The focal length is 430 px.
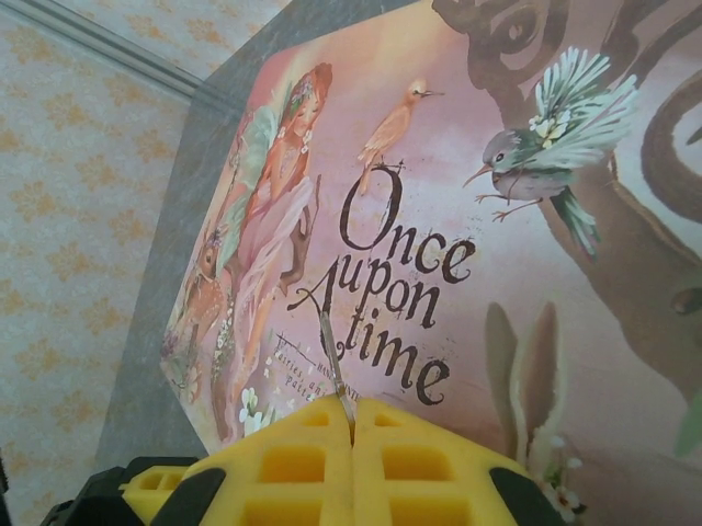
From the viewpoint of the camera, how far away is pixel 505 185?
0.094m

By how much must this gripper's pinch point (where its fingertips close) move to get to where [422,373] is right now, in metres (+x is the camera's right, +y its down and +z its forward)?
(0.015, -0.009, 0.005)

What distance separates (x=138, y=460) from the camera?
0.231 meters

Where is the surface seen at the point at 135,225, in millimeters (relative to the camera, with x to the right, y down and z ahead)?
(-355, -55, 687)

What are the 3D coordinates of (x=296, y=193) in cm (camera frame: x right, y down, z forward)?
(-2.3, -2.5, 16.5)

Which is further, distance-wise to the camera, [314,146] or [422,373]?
[314,146]

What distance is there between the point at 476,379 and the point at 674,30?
0.073 meters

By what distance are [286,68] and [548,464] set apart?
0.623 ft

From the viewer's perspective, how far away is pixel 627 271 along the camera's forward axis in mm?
71

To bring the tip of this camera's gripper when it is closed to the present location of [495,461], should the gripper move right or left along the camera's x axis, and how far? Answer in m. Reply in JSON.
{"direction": "right", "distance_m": 0.021}

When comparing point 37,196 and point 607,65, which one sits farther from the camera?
point 37,196

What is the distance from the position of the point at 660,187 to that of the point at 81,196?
0.739 metres

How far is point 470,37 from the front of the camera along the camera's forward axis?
0.373 ft

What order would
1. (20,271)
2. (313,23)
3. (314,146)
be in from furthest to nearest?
(20,271) > (313,23) > (314,146)

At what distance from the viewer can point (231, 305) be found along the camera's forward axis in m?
0.185

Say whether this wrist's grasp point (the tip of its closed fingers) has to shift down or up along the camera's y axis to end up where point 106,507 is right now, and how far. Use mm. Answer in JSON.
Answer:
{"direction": "down", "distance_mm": 88}

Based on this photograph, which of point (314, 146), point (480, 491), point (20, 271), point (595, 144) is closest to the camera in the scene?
point (480, 491)

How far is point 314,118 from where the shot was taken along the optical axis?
16.9 cm

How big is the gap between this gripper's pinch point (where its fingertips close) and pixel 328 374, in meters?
0.033

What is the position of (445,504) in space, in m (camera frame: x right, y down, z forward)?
(0.013, 0.034, 0.059)

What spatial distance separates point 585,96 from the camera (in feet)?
0.278

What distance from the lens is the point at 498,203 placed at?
0.094m

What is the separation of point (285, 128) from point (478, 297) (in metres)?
0.127

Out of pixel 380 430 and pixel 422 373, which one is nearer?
pixel 380 430

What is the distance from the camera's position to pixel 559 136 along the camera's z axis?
0.285ft

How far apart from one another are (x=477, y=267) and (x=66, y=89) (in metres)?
0.748

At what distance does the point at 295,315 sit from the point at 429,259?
59mm
